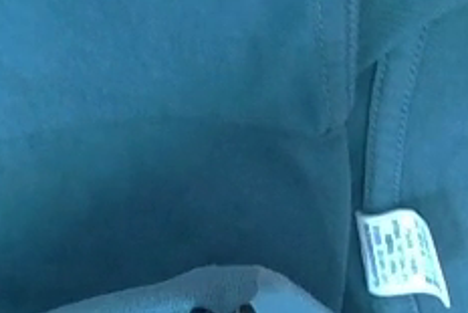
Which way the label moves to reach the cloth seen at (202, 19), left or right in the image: left.
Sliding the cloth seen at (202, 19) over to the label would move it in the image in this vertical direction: down.
